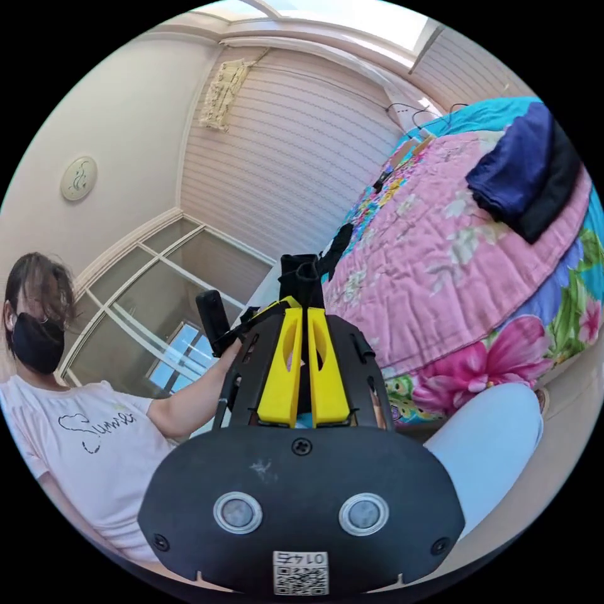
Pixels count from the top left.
### Need depth of the surface at <438, 252> from the camera. In mm, please.
325 mm

### How much distance lies between the surface at <411, 221> and the surface at <357, 273>, point to point, in mm?
330 mm

### What's the camera depth reading for the surface at <352, 297>, in mm?
693 mm

### Which one is more in the foreground, the surface at <373, 257> or the surface at <290, 223>?
the surface at <373, 257>

### Looking at this photo, what's the depth of the surface at <357, 273>, in mm?
771 mm

### does the surface at <411, 221> exceed 1000 mm in distance from the camera
no

### Find the depth of the surface at <326, 149>. In mm, please.
1419 mm

